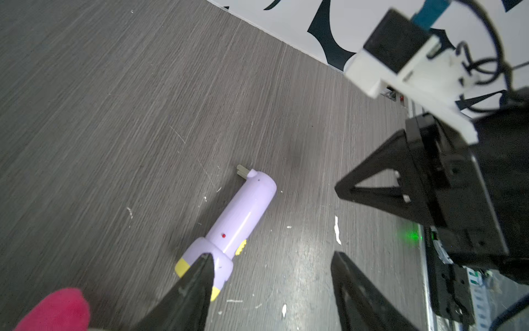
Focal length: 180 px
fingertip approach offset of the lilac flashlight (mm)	58
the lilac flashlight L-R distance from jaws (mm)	left: 43
